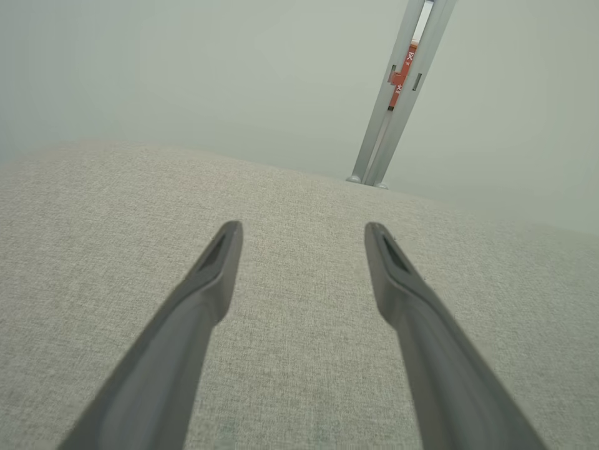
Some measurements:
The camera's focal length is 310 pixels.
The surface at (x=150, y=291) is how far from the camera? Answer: 0.214 meters
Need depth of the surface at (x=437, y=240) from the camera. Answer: 0.341 meters
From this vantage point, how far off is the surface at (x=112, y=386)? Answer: 0.055 meters
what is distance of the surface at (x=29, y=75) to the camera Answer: 0.638 meters
